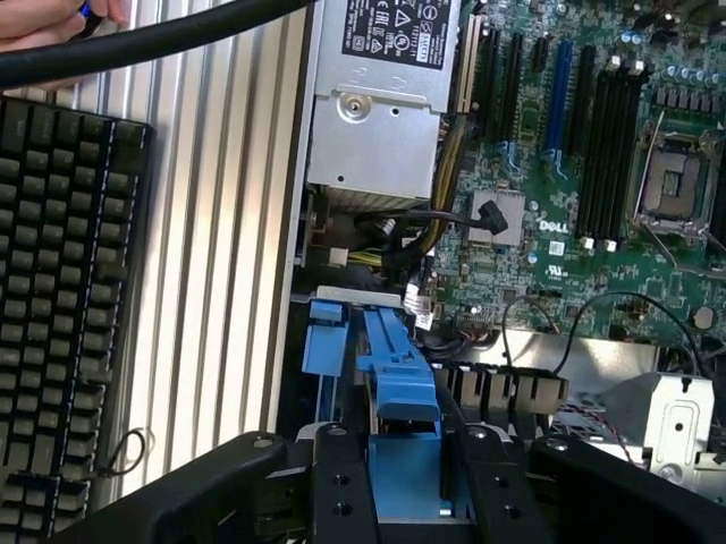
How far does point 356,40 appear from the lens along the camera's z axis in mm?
216

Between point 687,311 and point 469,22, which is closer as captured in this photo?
point 469,22

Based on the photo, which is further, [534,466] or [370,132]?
[370,132]

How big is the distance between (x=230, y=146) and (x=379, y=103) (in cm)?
20.1

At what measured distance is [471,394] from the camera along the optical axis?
12.38 inches

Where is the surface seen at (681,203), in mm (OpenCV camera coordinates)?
(283, -66, 392)

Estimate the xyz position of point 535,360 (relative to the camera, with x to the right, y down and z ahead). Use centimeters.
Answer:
(15.8, 7.6, 40.5)

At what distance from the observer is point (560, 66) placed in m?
0.370

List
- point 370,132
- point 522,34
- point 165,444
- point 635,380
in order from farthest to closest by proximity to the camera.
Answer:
point 165,444, point 522,34, point 635,380, point 370,132

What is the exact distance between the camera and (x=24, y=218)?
0.340m

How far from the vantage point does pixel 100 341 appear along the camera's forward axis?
1.144 feet

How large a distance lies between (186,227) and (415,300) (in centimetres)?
20.8

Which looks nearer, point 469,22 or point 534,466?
point 534,466

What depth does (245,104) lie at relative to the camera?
379 mm

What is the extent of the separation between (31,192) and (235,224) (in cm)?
15.3

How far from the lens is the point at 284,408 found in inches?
9.88

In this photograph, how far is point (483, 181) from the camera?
37.9 cm

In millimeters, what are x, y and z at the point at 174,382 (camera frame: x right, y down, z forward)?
(-166, 93, 392)

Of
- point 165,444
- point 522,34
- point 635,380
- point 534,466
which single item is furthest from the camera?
point 165,444

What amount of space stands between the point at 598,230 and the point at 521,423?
0.186m

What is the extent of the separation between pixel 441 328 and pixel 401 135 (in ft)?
0.678

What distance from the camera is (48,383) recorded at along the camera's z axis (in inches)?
13.85

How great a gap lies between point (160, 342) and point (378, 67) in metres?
0.298
